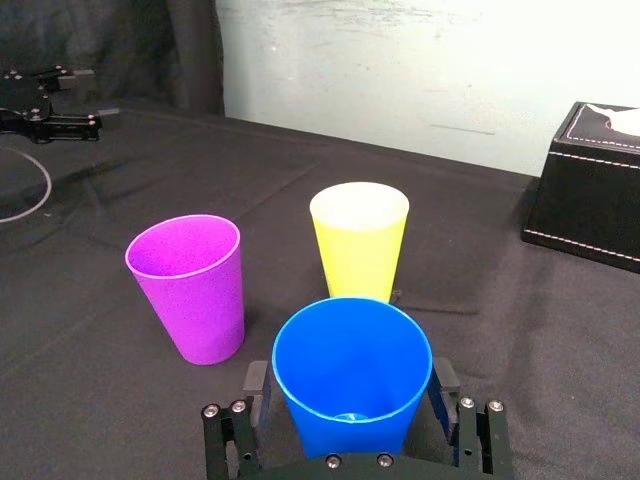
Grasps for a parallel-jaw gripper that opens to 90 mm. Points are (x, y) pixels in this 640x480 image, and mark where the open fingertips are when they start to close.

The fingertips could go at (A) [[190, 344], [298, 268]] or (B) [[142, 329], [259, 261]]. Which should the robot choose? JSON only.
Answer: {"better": "B", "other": "slips"}

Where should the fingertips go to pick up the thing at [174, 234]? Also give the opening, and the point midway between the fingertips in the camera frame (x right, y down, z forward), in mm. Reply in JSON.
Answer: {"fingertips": [[121, 304], [262, 263]], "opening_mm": 85, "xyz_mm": [-78, 23, 240]}

